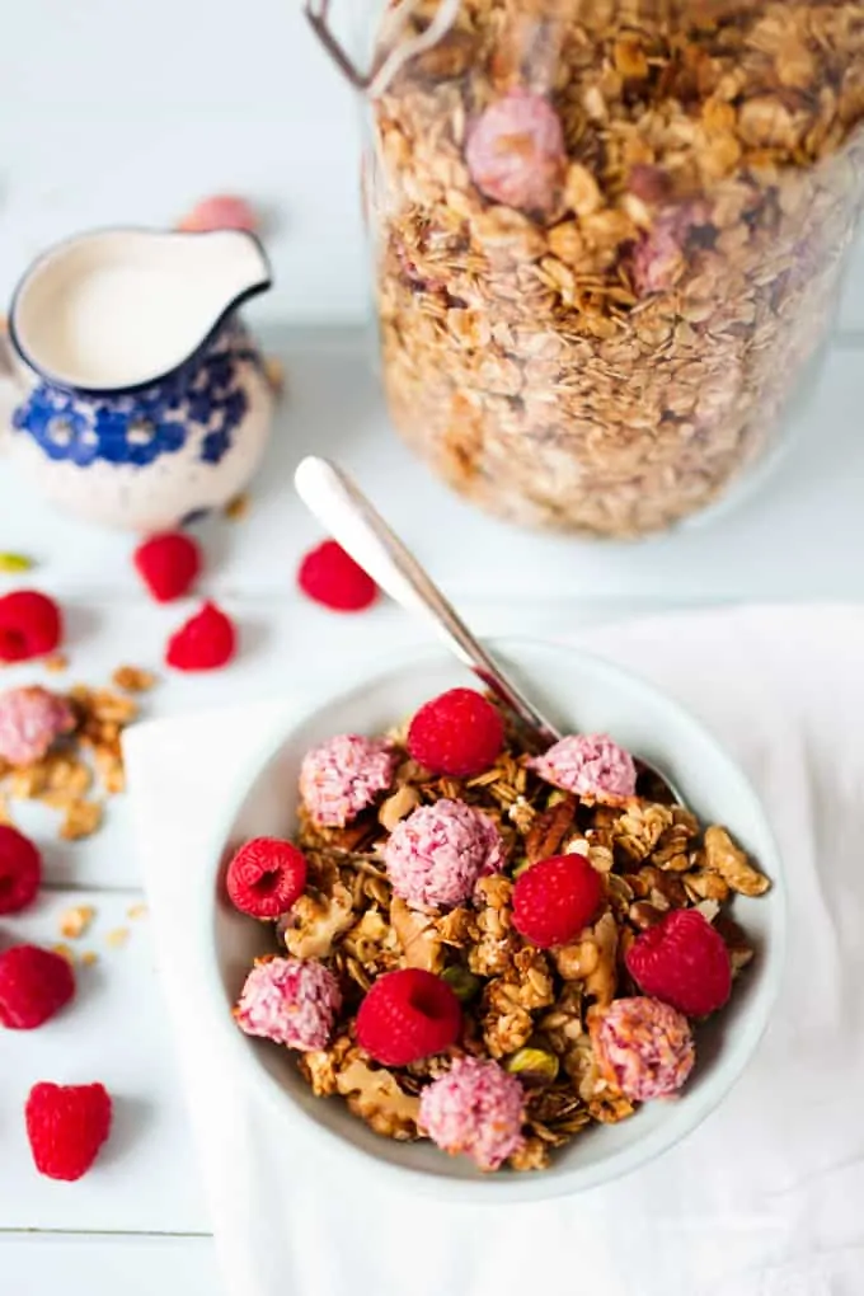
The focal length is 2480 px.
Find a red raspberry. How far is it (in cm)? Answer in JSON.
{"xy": [682, 963], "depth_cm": 54.4}
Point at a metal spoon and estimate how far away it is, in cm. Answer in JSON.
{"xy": [423, 595], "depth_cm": 60.5}
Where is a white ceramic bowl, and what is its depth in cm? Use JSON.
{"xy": [571, 708], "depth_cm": 61.3}
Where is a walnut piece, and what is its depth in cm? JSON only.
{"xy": [379, 1100], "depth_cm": 55.7}
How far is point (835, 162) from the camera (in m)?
0.58
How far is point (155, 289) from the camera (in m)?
0.70
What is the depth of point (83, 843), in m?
0.68
